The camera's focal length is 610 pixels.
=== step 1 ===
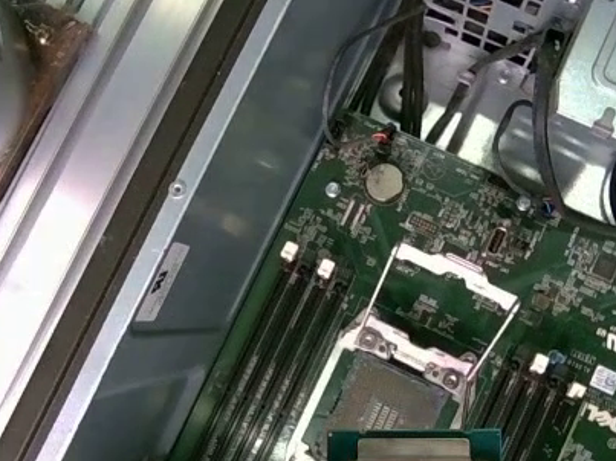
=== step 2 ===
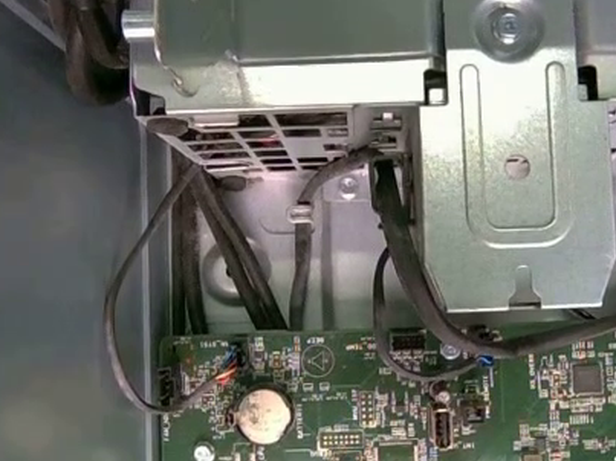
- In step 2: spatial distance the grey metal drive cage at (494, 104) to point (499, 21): 2.2 cm
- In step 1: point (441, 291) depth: 30.9 cm
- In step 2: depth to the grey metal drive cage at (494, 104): 14.9 cm
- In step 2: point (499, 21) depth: 15.1 cm
